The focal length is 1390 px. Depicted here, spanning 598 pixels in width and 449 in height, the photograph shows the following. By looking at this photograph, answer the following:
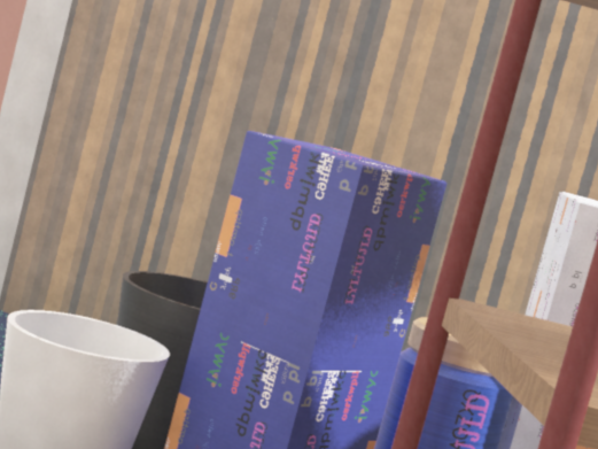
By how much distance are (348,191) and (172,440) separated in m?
0.151

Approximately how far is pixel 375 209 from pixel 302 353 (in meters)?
0.071

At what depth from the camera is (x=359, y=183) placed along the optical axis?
1.976 feet

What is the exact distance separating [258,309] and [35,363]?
10.3cm

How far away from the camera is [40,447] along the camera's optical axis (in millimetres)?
619

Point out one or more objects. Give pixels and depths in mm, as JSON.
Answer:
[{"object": "jar", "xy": [448, 428], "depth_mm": 696}, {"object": "cup", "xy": [69, 407], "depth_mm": 614}]

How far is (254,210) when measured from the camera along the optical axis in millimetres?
637

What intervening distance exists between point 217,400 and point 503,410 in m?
0.157

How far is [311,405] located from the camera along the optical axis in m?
0.619

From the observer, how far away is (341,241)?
604mm

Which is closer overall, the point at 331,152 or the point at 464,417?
the point at 331,152

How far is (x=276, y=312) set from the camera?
62.4 centimetres

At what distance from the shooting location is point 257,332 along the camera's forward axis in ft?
2.066

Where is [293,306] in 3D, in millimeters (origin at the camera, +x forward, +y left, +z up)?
(618, 3, -36)

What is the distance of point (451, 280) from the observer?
0.579m

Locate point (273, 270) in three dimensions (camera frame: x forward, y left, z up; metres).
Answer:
(0.627, 0.011, -0.021)
